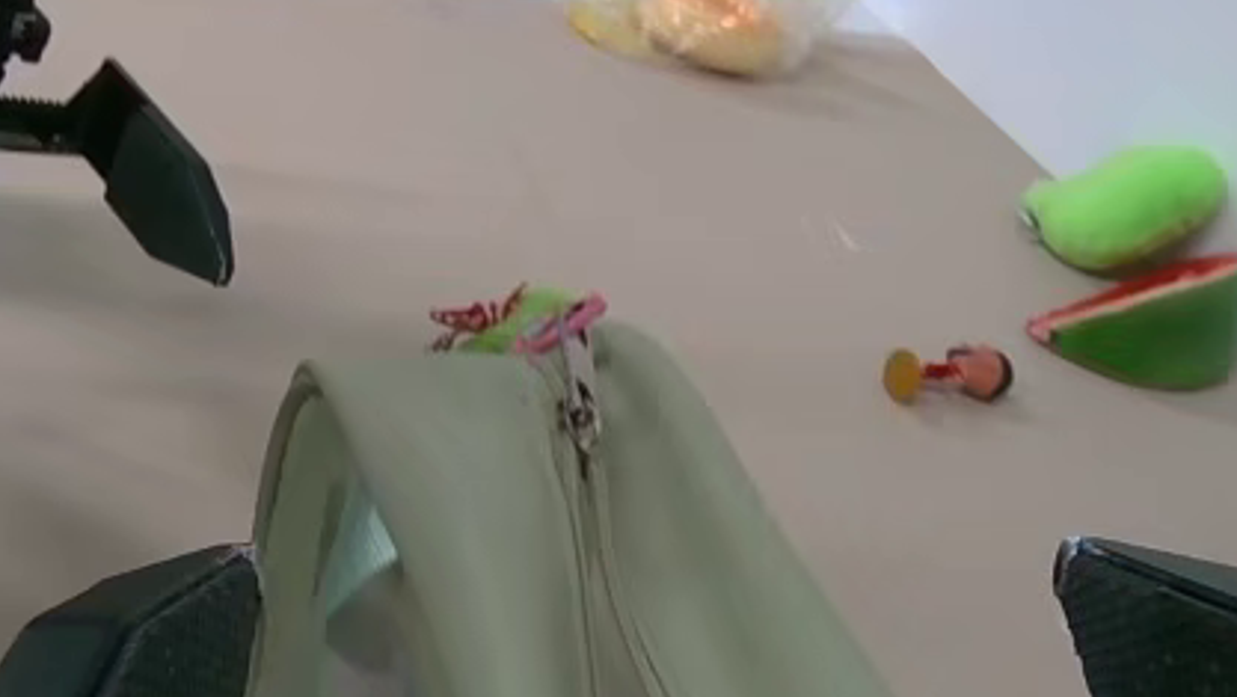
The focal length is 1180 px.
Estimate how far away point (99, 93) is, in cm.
31.4
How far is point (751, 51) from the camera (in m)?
0.744
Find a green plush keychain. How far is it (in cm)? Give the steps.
Location: (1119, 215)
Edges: (1110, 158), (1148, 255)
Apparent size = √((1148 - 1110)² + (255 - 158)²) = 104 px
Real size ≈ 5.9 cm
Distance = focal length × real size / apparent size = 1180 × 5.9 / 104 = 66.9 cm
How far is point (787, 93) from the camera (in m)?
0.758
